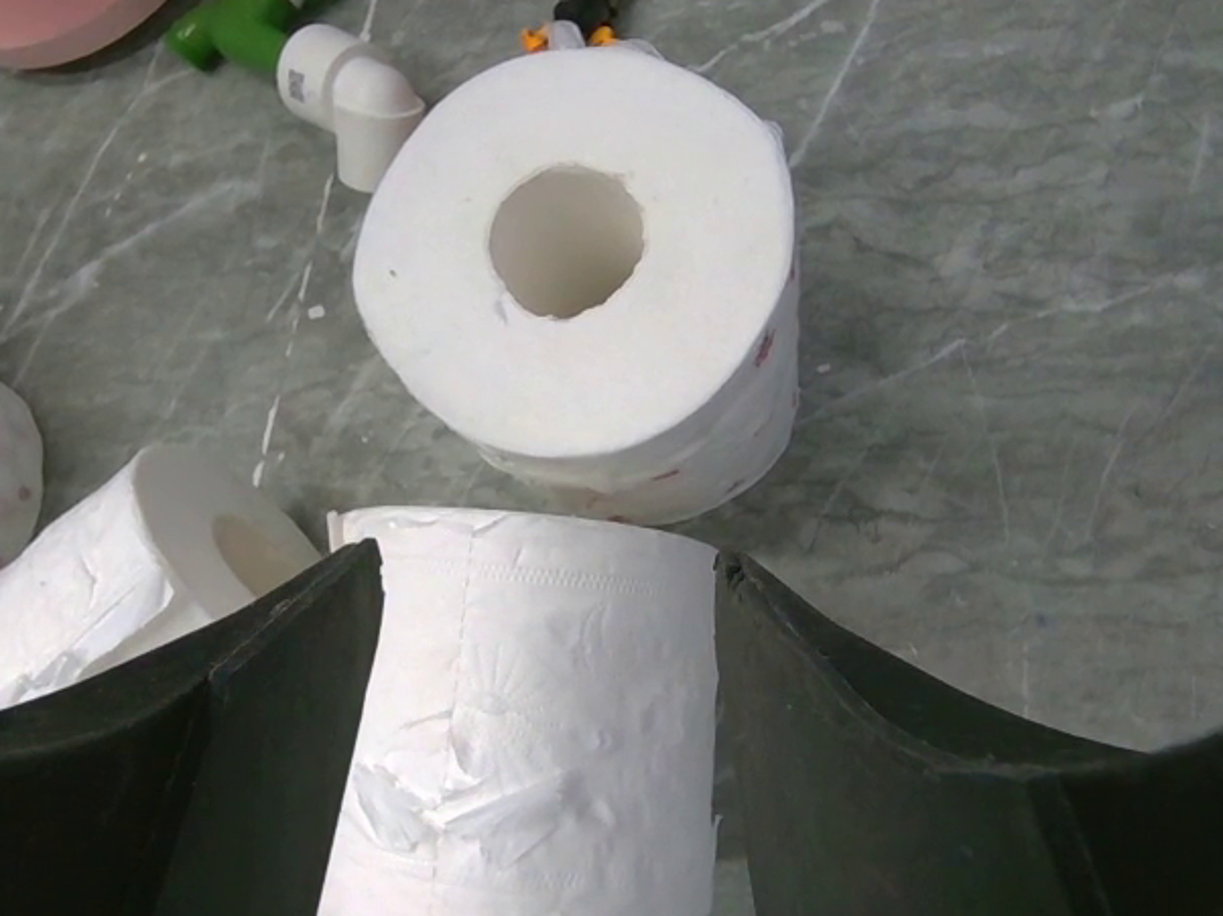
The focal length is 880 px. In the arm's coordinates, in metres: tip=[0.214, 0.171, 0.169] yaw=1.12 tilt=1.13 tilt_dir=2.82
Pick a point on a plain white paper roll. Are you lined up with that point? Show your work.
Plain white paper roll: at (580, 269)
Going straight down, the gripper lands at: (623, 598)
Error right in the picture ≈ -0.013 m
Error up in the picture ≈ 0.089 m
Picture right, in the arm's axes = (cos(yaw), sin(yaw)) = (cos(1.12), sin(1.12)) = (0.436, 0.900)
Picture up, in the arm's axes = (-sin(yaw), cos(yaw)) = (-0.900, 0.436)
Move = error right × picture right + error up × picture up = -0.013 × (0.436, 0.900) + 0.089 × (-0.900, 0.436) = (-0.086, 0.027) m
New position = tip + move = (0.214, 0.171) + (-0.086, 0.027) = (0.128, 0.198) m
Length of the move = √((-0.086)² + 0.027²) = 0.090 m
Lined up (within 0.02 m)? 0.090 ≥ 0.02, so no
